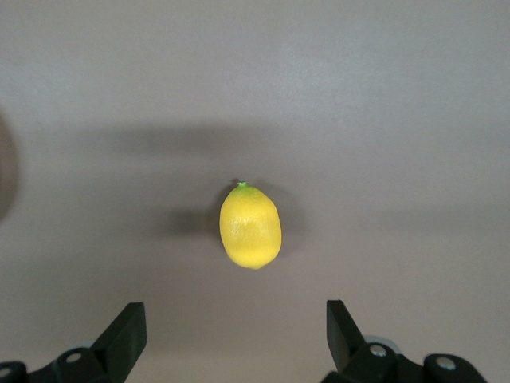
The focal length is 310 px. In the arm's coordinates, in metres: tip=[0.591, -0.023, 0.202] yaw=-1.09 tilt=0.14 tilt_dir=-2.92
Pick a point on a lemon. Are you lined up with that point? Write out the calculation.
Lemon: at (250, 229)
Where the gripper would land: (249, 216)
Error right in the picture ~ 0.001 m
Error up in the picture ~ -0.012 m
Picture right, in the arm's axes = (cos(yaw), sin(yaw)) = (cos(-1.09), sin(-1.09)) = (0.462, -0.887)
Picture up, in the arm's axes = (-sin(yaw), cos(yaw)) = (0.887, 0.462)
Move = error right * picture right + error up * picture up = 0.001 * (0.462, -0.887) + (-0.012) * (0.887, 0.462) = (-0.010, -0.006) m
Target = tip + move = (0.591, -0.023) + (-0.010, -0.006) = (0.581, -0.029) m
Distance to move = sqrt((-0.010)**2 + (-0.006)**2) = 0.012 m
Lined up (within 0.02 m)? 0.012 < 0.02, so yes
